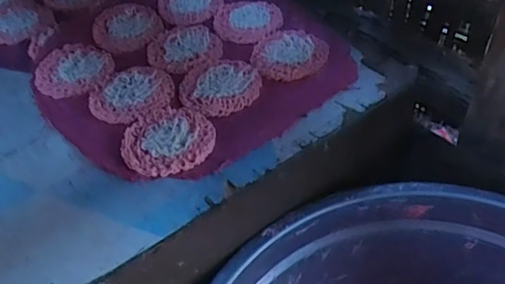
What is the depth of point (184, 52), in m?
0.535
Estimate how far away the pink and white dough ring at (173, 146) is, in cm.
43.8
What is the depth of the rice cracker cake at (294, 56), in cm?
51.5
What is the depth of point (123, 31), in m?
0.568
